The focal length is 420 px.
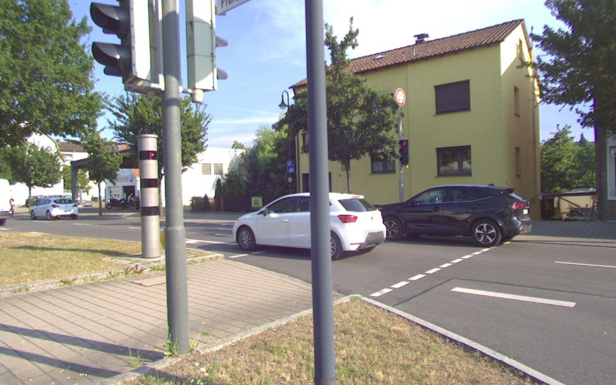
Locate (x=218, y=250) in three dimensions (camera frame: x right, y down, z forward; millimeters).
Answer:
(-2337, 1472, 10956)

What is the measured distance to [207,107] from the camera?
1060 inches

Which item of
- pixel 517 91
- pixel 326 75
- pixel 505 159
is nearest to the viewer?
pixel 326 75

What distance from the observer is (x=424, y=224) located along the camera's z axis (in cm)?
1209

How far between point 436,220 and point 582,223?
711 cm

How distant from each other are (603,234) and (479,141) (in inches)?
249

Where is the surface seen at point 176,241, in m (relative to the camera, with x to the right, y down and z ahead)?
(-4.15, 1.51, 13.14)

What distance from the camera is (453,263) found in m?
8.61

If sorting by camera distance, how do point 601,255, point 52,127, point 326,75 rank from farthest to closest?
point 52,127 → point 601,255 → point 326,75

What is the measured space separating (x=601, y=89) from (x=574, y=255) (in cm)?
513

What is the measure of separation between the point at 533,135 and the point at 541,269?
1685cm

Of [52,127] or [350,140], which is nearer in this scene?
[52,127]

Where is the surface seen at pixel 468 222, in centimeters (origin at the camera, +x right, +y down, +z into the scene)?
(420, 77, 1144)

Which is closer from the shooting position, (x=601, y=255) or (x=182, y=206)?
(x=182, y=206)

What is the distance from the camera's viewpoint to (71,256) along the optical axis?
928cm

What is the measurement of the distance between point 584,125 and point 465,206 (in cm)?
559

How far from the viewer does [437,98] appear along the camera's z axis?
63.9ft

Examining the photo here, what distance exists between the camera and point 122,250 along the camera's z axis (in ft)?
33.0

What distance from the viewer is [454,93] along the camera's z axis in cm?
1911

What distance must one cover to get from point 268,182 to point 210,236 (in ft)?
38.8

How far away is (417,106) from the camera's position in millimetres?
19778

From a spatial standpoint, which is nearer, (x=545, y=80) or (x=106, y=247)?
(x=106, y=247)

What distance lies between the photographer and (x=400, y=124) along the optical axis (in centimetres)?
1646
